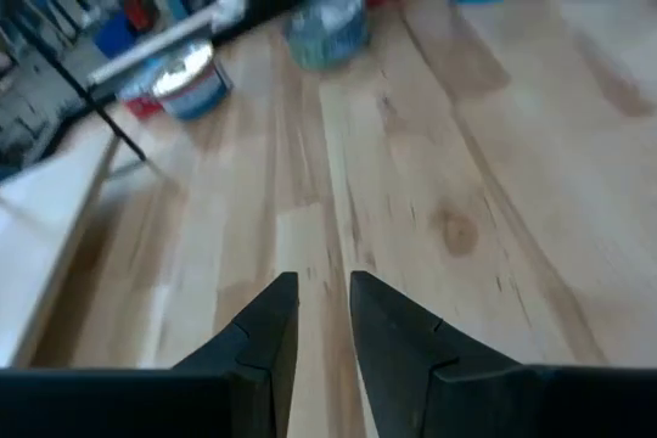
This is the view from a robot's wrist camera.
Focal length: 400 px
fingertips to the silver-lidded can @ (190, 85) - 35.9 cm
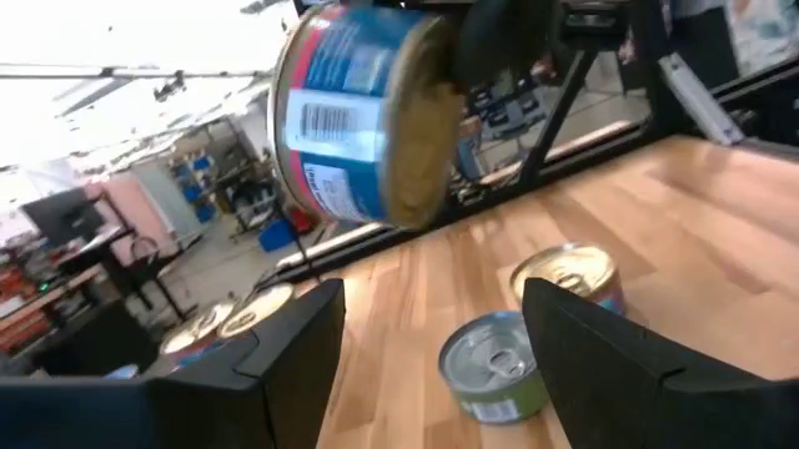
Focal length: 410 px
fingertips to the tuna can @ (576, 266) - 26.1 cm
